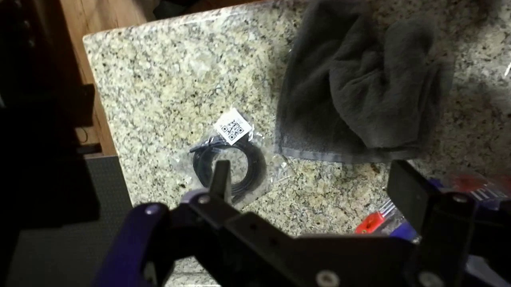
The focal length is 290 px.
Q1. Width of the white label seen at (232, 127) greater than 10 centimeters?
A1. no

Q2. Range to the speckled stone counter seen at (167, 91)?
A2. 55.3 centimeters

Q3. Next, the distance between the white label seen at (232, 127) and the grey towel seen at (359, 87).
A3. 23.1 centimeters

